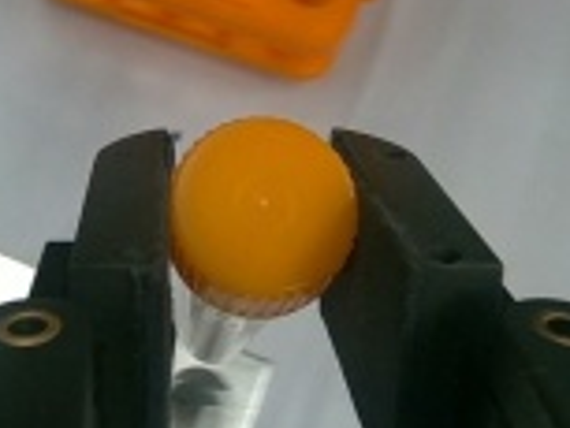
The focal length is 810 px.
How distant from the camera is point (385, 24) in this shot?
0.344m

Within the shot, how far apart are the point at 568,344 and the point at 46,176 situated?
0.833 feet

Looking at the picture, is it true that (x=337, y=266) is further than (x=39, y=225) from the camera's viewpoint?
No

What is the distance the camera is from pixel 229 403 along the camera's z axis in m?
0.214

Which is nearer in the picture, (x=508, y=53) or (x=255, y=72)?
(x=255, y=72)

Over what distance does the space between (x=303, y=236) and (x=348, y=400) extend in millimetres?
221

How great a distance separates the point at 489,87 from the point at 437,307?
0.920 ft

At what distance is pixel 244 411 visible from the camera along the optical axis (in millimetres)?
215

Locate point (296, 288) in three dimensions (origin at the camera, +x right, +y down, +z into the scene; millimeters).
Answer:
(1, 8, 85)

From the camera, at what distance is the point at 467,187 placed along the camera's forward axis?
0.327m

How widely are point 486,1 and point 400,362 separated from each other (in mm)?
304

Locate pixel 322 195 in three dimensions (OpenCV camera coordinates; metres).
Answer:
(0.004, -0.002, 0.085)

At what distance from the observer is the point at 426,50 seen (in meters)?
0.343

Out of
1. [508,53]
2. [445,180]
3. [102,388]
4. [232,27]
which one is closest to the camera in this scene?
[102,388]

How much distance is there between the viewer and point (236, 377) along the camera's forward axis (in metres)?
0.217

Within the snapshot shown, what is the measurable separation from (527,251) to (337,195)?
0.826 ft

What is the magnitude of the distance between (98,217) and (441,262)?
0.034 meters

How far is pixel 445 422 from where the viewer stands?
0.270ft

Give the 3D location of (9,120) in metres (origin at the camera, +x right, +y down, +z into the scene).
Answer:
(-0.108, -0.036, 0.303)

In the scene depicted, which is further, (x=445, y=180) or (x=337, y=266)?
(x=445, y=180)

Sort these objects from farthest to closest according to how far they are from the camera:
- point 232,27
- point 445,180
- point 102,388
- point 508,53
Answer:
point 508,53
point 445,180
point 232,27
point 102,388

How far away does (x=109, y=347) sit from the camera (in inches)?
2.98

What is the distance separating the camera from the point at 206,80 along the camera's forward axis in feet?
1.059
